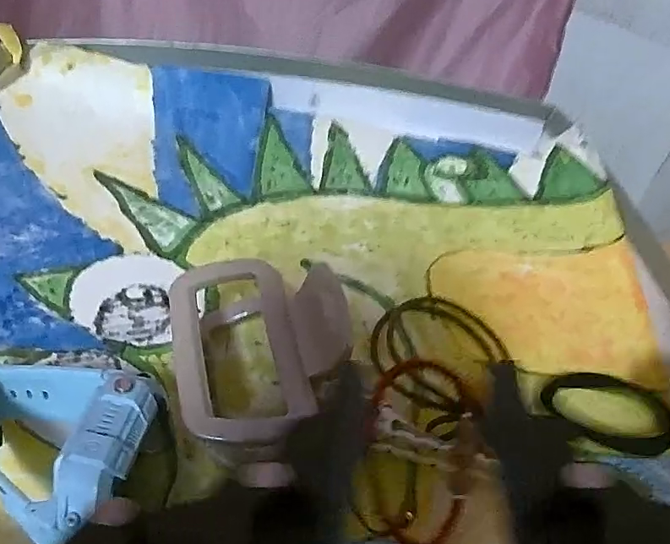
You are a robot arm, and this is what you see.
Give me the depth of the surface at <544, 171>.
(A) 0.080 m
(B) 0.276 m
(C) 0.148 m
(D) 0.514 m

(B)

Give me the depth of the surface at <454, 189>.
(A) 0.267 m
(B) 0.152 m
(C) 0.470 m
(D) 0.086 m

(A)

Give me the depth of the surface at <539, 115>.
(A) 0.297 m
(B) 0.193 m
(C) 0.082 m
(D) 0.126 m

(A)

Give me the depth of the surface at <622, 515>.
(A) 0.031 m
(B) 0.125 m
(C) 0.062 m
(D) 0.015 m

(C)

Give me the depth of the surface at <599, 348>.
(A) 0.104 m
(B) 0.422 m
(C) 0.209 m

(C)

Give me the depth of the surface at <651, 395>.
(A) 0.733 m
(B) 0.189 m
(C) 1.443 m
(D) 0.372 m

(B)

